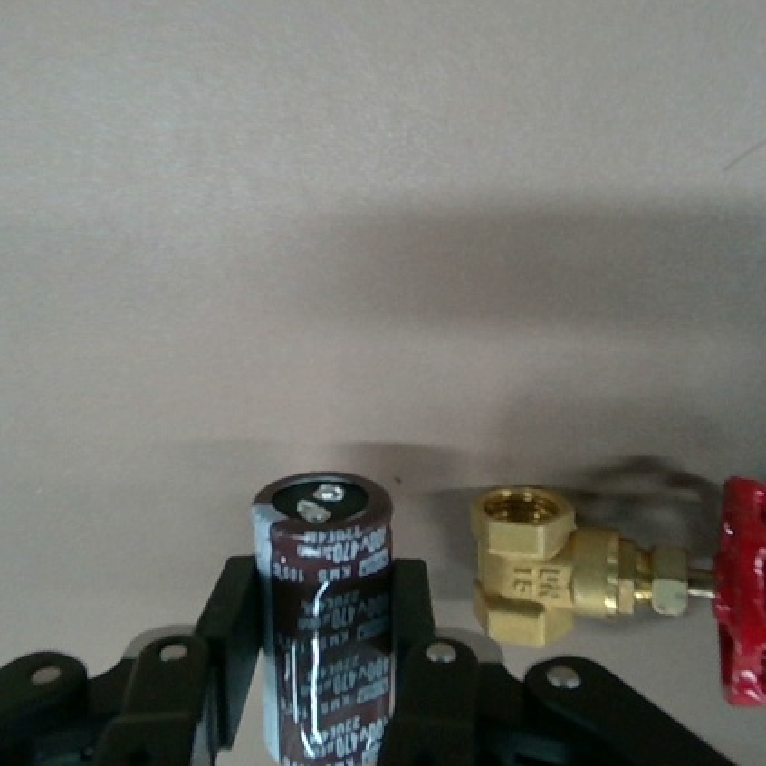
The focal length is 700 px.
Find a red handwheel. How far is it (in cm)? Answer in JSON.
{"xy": [757, 591], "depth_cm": 14.5}
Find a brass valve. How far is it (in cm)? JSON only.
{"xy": [551, 565], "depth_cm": 17.2}
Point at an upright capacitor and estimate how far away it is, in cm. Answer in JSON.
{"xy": [323, 618], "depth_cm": 14.2}
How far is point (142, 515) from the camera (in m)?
0.209
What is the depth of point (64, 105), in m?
0.186
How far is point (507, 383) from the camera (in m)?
0.188
